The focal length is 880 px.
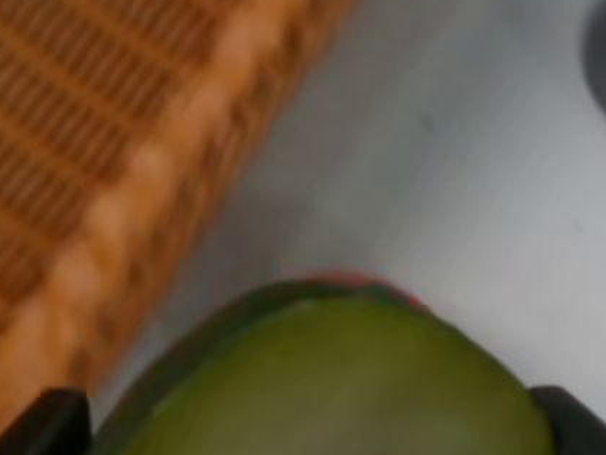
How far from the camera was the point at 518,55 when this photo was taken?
1.058 ft

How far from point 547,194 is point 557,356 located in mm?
59

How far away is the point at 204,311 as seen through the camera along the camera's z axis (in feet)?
1.03

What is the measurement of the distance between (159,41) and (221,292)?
91 millimetres

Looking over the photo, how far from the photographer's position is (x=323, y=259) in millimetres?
316

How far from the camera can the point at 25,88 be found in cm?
29.2

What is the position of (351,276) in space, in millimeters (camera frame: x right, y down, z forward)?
(17, 18, 317)

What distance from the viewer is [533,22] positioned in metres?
0.32

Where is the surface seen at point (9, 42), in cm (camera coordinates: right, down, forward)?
(-9.8, -6.2, 29.1)

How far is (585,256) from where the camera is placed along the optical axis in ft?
1.07

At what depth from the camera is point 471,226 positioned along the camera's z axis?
1.058 ft

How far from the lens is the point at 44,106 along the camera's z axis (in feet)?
0.96

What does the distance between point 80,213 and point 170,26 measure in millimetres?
70

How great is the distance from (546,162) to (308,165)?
0.286 feet

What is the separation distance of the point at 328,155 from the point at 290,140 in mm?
15

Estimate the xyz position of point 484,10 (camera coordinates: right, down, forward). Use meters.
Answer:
(0.066, -0.079, 0.321)

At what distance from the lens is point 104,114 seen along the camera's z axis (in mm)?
293

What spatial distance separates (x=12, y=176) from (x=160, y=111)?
54mm
